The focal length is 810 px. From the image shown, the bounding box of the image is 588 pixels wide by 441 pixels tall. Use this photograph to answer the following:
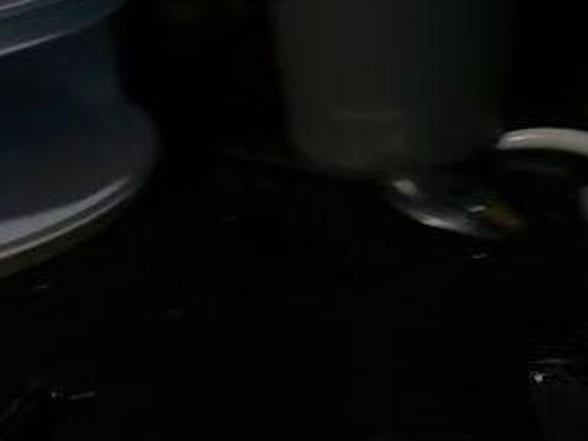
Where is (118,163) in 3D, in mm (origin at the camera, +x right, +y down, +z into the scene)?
(-87, -28, 396)

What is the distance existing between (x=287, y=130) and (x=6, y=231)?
0.17m

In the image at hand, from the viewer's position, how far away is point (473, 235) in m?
0.34

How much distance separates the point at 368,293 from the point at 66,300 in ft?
0.40

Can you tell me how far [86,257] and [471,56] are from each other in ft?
0.64

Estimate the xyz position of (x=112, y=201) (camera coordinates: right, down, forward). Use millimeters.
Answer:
(-84, -8, 370)

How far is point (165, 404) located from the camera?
0.26 meters

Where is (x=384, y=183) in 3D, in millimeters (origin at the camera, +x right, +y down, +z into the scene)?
(41, -16, 381)

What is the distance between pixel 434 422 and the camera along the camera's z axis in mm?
246

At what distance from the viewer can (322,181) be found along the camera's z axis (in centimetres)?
39.9

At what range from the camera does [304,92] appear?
1.304 feet

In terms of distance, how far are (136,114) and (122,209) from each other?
0.09 metres

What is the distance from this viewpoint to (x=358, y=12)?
36.1cm

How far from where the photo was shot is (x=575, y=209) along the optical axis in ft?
1.19

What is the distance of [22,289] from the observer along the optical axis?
33.2cm

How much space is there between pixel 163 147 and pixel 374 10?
0.466 ft

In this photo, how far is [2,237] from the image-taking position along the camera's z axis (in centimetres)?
34.0

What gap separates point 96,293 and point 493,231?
16.6 cm
